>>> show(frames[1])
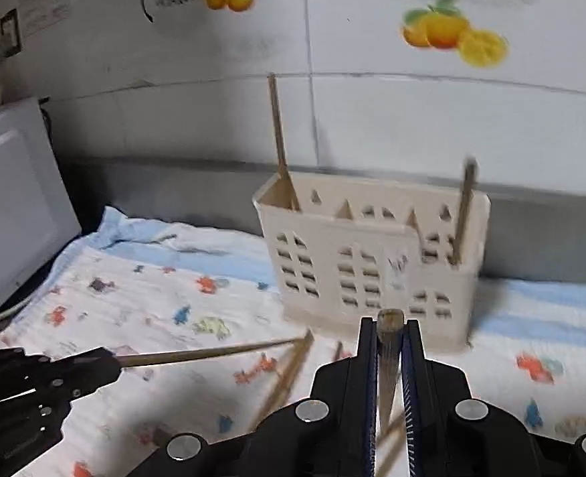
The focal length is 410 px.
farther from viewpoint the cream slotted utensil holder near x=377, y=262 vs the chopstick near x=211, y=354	the chopstick
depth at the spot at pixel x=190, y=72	47.6 cm
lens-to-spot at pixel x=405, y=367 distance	9.9 cm
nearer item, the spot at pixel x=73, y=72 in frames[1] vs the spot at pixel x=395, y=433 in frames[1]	the spot at pixel x=395, y=433 in frames[1]
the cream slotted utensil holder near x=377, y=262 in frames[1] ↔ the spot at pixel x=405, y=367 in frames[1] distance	22.9 cm
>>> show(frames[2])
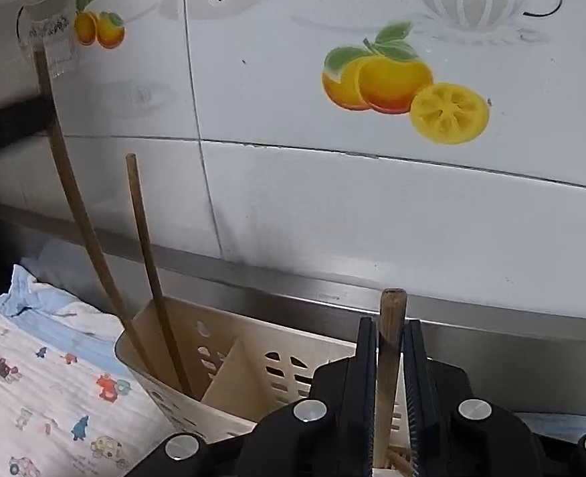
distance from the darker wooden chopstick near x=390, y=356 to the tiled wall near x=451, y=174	15.4 cm
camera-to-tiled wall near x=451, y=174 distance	23.5 cm
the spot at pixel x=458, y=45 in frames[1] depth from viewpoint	32.9 cm
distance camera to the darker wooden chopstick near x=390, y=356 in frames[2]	11.9 cm
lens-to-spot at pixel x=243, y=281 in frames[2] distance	33.6 cm
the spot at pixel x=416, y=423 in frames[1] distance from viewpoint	7.8 cm
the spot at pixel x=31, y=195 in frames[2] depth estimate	45.2 cm
